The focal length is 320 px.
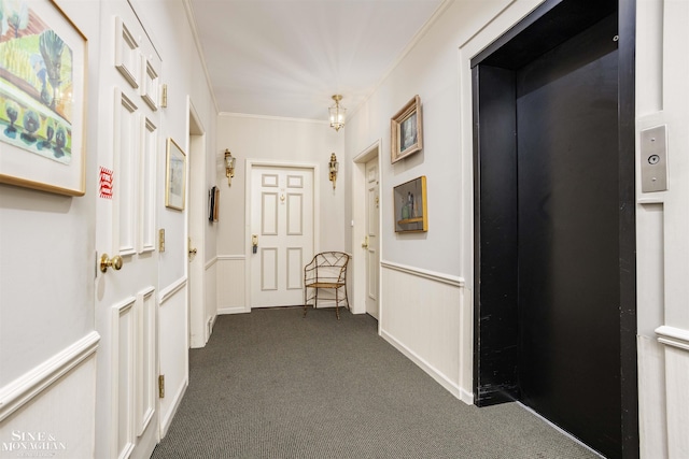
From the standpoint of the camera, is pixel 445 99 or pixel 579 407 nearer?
pixel 579 407

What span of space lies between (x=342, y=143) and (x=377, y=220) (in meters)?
1.43

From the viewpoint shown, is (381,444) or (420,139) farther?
(420,139)

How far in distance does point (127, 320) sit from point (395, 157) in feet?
7.76

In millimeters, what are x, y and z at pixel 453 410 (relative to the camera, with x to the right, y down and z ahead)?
(663, 1098, 1966)

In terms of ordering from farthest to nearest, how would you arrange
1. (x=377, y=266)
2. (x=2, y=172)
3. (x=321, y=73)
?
(x=377, y=266)
(x=321, y=73)
(x=2, y=172)

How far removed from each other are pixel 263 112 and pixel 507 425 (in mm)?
4118

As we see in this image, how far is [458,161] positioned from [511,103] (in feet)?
1.59

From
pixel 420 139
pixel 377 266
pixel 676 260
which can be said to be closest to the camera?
pixel 676 260

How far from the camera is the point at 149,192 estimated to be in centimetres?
153

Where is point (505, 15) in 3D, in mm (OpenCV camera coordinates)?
(882, -1173, 1774)

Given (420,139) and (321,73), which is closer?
(420,139)

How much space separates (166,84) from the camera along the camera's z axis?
1.77 metres

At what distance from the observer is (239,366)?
103 inches

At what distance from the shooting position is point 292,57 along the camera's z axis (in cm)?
292

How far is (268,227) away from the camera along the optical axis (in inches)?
179

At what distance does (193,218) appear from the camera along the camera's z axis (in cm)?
304

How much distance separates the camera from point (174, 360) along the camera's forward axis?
6.52 ft

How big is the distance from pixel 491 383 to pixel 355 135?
3.14m

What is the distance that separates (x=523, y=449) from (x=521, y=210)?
1.32 metres

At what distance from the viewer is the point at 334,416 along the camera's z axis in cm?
190

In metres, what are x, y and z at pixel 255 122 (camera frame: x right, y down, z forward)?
(-1.20, -1.46, 4.39)

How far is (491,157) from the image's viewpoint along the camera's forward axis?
2.00 metres
